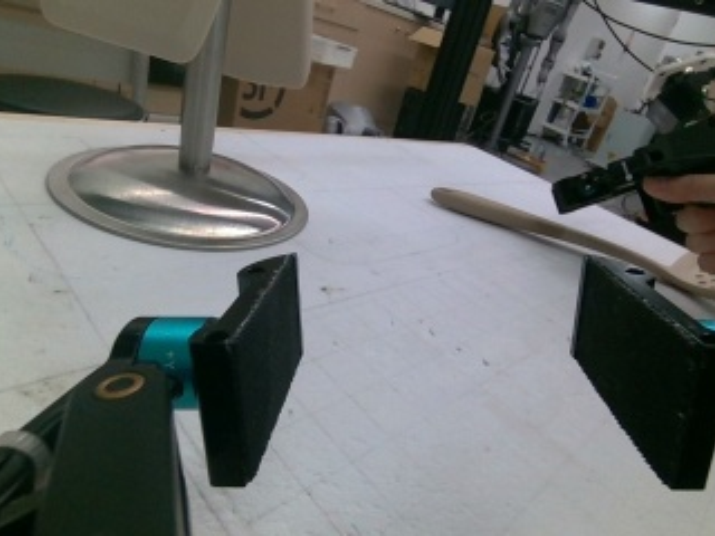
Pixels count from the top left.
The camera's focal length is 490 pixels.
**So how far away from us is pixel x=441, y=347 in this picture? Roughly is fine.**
9 in.

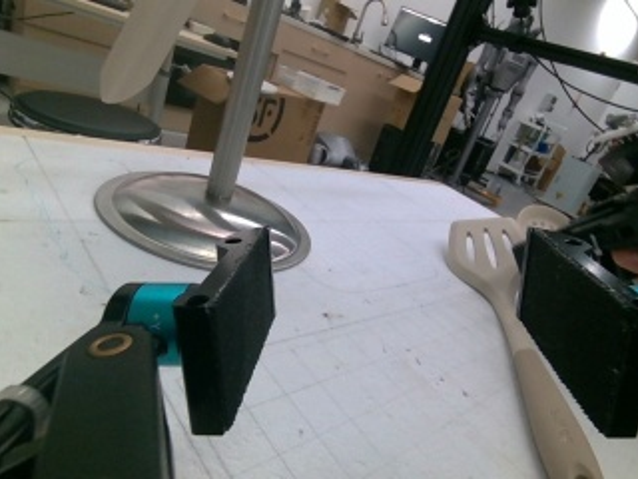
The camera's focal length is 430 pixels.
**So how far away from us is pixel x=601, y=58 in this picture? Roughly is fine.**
40 in.

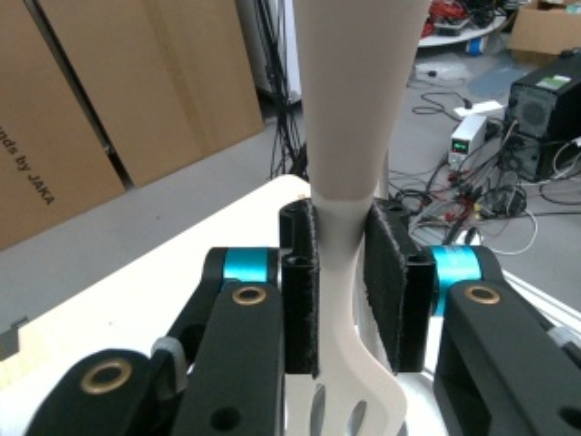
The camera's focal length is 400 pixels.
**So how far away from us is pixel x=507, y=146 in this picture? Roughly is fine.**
58 in.

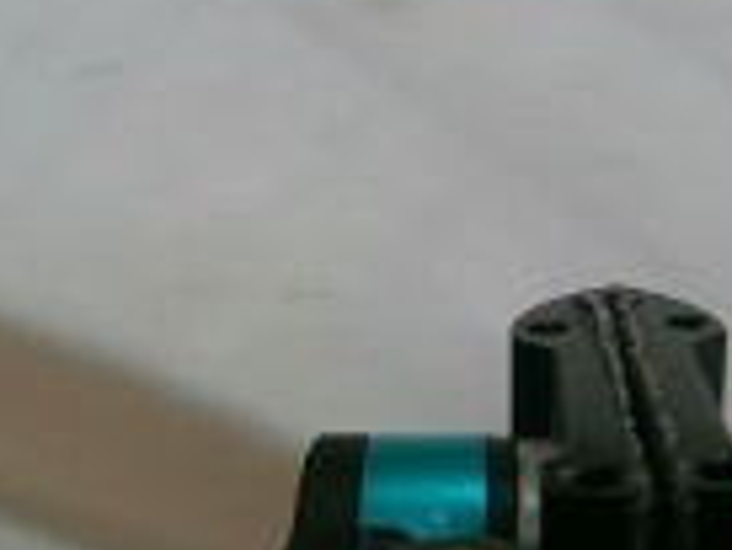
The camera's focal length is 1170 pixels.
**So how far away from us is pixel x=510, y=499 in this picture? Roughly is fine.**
3 in.

